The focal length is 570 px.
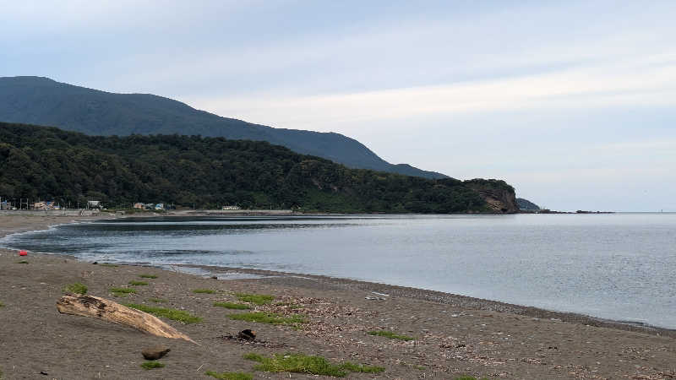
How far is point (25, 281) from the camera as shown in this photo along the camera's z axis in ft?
90.2

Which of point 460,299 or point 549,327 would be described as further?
point 460,299

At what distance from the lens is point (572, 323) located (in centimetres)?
2878

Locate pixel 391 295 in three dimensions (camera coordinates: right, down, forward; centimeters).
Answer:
(372, 729, 3922)

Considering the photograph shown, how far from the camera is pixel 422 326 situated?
25.4 m

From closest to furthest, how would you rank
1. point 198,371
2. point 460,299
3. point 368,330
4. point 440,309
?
point 198,371 < point 368,330 < point 440,309 < point 460,299

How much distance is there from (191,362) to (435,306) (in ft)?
66.0

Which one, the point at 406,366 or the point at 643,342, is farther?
the point at 643,342

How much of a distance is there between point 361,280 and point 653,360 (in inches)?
1227

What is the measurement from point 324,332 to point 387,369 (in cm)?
541

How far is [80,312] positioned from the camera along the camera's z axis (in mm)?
18016

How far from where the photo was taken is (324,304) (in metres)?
29.7

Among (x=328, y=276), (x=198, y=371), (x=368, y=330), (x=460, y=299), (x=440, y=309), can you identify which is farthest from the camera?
(x=328, y=276)

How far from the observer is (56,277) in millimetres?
29625

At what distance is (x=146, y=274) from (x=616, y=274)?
4671cm

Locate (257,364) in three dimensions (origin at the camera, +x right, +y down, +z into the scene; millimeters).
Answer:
(-2239, 4842, 15695)

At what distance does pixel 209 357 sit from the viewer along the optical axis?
1598 centimetres

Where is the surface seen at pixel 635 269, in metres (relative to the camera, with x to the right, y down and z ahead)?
(33.00, 8.85, 62.66)

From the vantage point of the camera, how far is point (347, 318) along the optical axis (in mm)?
25797

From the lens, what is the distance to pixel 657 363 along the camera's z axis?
1983 cm

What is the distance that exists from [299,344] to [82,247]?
66.3 meters

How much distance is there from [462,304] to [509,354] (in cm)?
1590

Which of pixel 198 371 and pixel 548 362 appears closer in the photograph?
pixel 198 371
